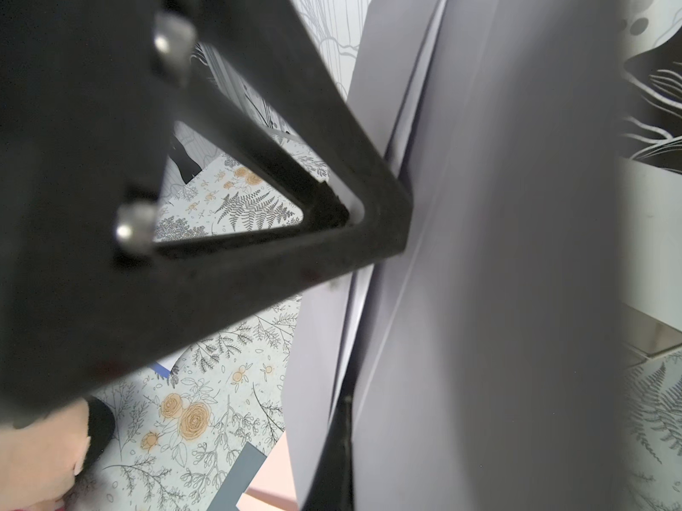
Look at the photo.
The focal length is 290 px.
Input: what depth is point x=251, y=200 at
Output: 0.558m
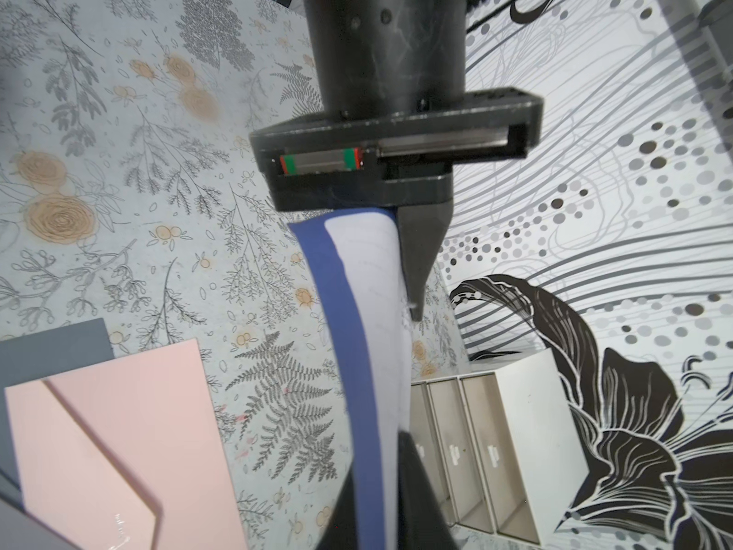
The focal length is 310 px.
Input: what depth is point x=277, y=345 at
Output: 0.333m
